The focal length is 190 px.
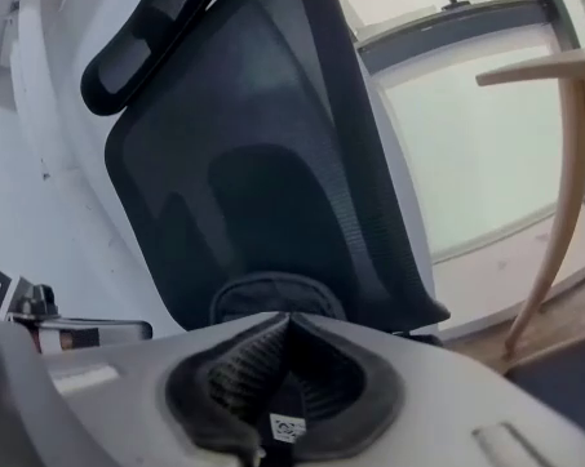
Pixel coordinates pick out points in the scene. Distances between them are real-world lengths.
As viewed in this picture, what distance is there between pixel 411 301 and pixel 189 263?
315mm

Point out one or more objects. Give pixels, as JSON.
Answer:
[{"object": "small white label", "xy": [287, 426]}, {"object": "table leg", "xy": [567, 210]}]

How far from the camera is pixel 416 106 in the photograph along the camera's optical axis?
0.492 metres

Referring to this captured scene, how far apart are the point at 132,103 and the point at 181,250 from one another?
305 millimetres

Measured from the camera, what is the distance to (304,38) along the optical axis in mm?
143

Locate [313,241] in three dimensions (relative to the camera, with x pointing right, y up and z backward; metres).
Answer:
(0.022, -0.009, -0.207)

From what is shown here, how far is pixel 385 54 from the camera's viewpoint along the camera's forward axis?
0.405 m

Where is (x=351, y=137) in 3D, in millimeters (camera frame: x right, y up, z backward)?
(55, 87, -162)

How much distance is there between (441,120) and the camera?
0.490 meters

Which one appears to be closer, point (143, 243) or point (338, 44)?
point (338, 44)

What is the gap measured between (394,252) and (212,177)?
0.746 feet

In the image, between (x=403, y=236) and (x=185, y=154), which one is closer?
(x=403, y=236)

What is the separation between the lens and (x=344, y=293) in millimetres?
209

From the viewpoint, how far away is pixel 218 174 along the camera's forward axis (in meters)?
0.228

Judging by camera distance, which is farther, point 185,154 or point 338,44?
point 185,154

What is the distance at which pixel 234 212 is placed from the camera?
0.234 m

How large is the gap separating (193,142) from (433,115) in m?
0.701

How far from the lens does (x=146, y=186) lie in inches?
11.64
